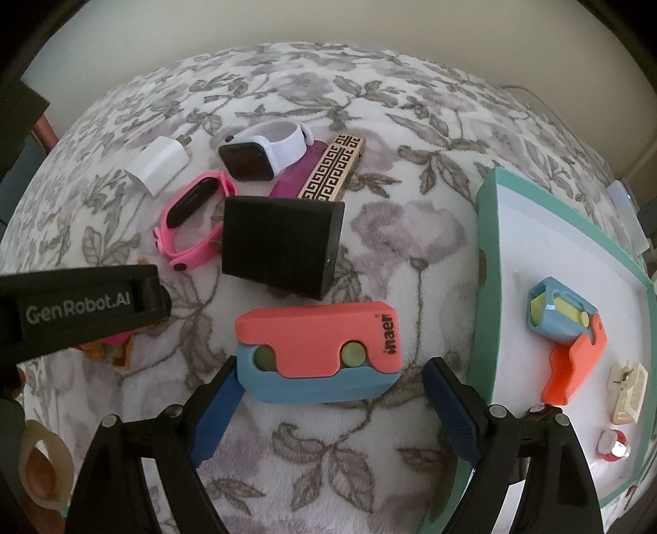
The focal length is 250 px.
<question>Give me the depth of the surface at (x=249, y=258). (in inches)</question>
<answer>roughly 4.3in</answer>
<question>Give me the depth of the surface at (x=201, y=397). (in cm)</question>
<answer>roughly 7.6cm</answer>
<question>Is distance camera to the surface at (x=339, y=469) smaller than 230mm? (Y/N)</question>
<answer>Y</answer>
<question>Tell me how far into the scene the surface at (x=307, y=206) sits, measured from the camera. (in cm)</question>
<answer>roughly 9.6cm</answer>
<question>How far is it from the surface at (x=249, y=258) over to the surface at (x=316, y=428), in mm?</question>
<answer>roughly 86mm</answer>
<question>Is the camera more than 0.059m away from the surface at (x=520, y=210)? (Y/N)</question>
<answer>Y</answer>
